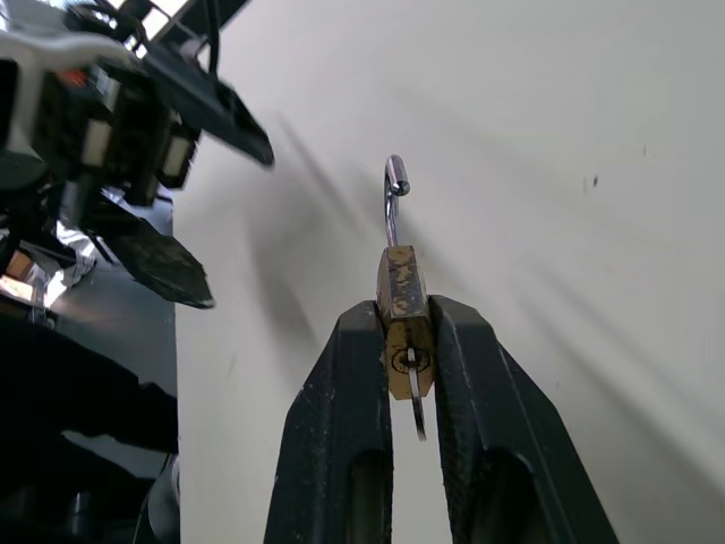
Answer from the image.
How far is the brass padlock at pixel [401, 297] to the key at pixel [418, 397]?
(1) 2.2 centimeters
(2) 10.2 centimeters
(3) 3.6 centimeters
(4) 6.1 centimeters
1
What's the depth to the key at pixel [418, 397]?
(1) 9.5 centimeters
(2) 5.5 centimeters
1
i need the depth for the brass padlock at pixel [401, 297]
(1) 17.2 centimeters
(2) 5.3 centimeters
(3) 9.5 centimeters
3
